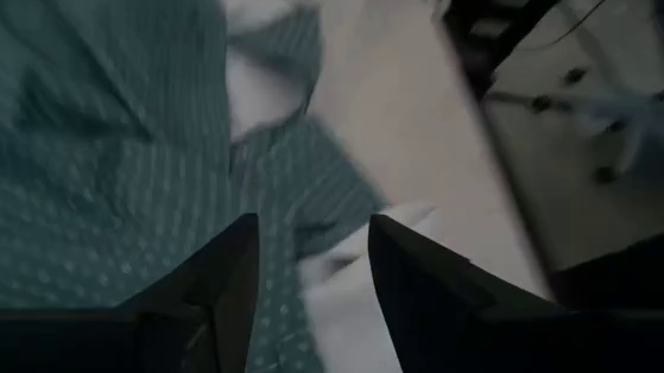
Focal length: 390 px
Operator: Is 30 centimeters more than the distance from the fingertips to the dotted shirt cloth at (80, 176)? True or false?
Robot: true
